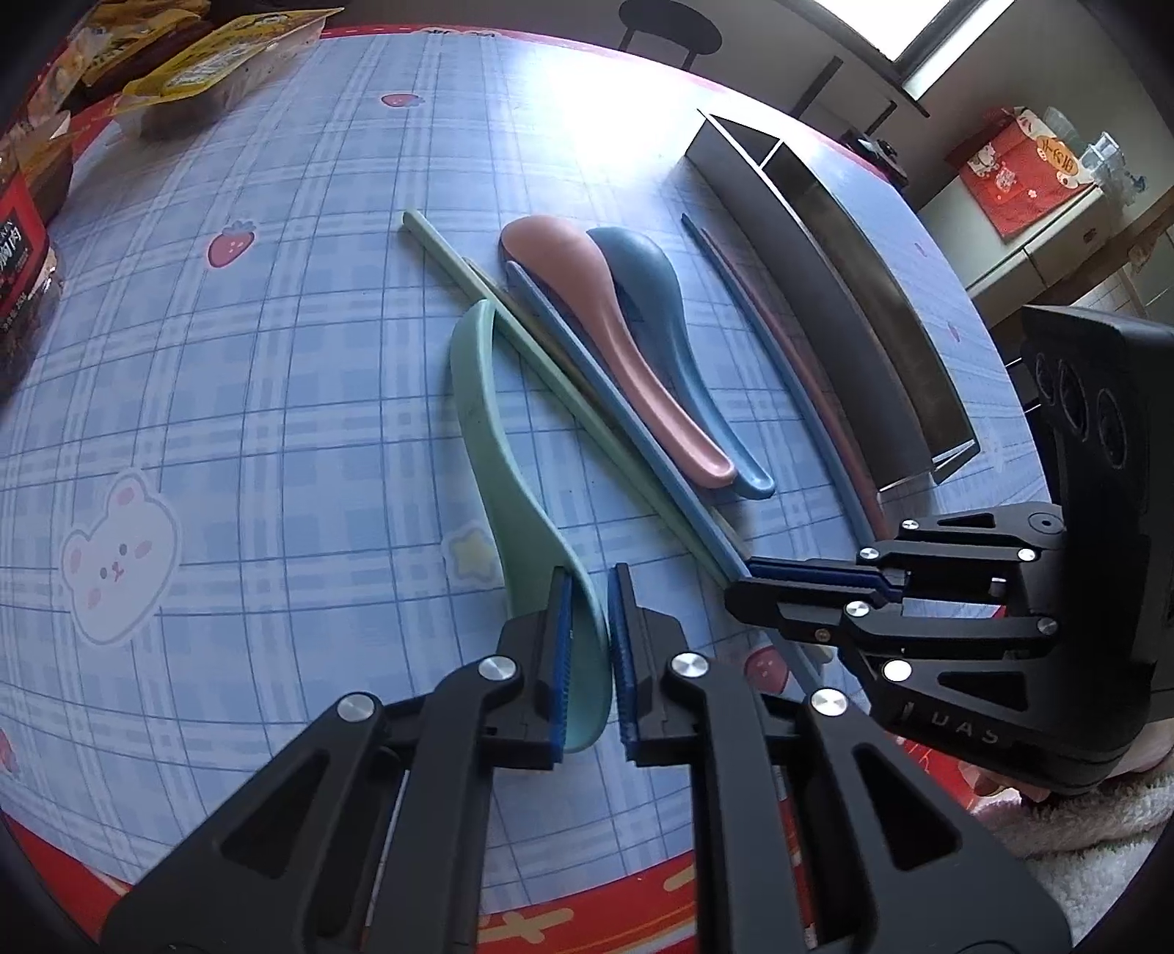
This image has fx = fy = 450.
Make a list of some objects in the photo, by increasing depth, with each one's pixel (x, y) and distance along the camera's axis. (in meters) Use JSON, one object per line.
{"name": "pink spoon", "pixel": [556, 251], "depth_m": 0.166}
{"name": "blue spoon", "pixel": [647, 278], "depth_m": 0.177}

